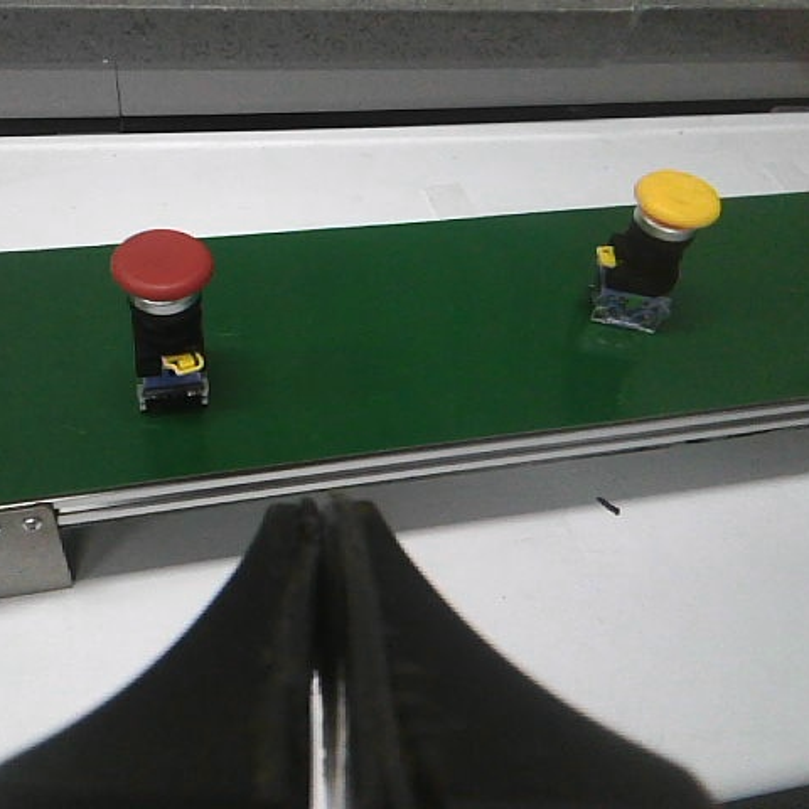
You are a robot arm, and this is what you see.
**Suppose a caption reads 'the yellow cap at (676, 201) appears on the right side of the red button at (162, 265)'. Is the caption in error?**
No.

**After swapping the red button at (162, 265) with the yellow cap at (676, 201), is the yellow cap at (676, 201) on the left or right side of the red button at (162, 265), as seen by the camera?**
Left.

